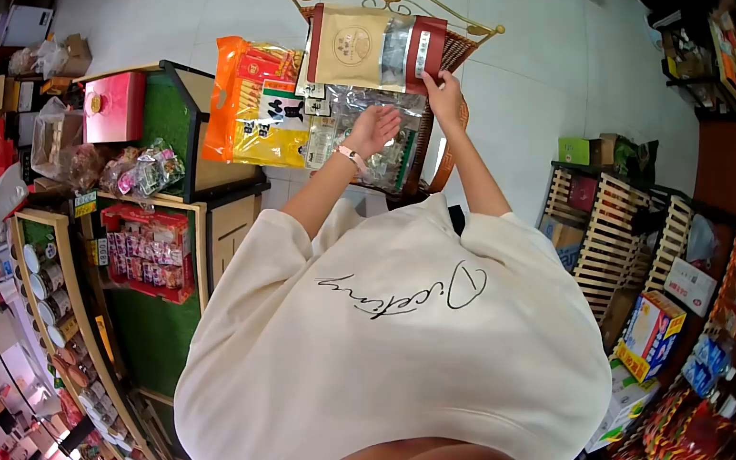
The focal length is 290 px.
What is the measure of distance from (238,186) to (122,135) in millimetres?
579

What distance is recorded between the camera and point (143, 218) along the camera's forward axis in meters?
0.759

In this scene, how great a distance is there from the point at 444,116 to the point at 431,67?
124 mm

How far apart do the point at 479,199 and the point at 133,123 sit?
121.6 centimetres

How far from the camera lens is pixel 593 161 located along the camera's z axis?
114.7 cm

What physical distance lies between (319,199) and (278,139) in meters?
0.446

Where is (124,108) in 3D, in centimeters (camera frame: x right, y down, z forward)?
(-91.6, -46.5, 74.4)

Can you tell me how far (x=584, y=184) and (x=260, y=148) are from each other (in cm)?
150.6

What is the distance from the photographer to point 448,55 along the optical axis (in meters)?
0.600

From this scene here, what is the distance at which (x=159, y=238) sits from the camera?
89.2 cm

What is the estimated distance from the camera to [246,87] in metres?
0.709

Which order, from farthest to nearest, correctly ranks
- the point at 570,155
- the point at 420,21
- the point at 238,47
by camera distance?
the point at 570,155
the point at 238,47
the point at 420,21

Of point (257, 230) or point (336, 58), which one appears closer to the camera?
point (257, 230)

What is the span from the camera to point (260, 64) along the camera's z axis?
0.682 meters

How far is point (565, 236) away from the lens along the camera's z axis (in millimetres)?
1229

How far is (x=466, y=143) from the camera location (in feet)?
1.512

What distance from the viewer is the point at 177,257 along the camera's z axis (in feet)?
2.922

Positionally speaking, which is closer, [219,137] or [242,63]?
[242,63]

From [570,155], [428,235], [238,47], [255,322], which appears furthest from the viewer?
[570,155]

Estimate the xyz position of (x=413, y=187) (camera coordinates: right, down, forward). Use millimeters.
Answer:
(168, -155, 1065)

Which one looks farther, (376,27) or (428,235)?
(376,27)

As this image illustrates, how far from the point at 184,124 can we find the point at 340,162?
2.639 ft

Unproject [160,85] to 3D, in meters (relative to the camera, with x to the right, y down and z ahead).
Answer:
(-0.802, -0.568, 0.824)
